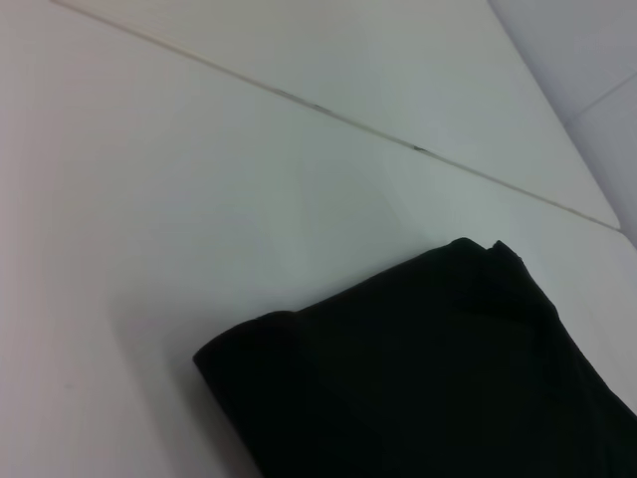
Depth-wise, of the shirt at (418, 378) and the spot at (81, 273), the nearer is the spot at (81, 273).
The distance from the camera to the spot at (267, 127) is 13.1 in.
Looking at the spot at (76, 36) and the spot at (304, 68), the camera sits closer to the spot at (76, 36).
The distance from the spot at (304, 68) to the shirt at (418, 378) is 8.8 in.
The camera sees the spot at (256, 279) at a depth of 10.3 in.
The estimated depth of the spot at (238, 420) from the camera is 8.3 in.
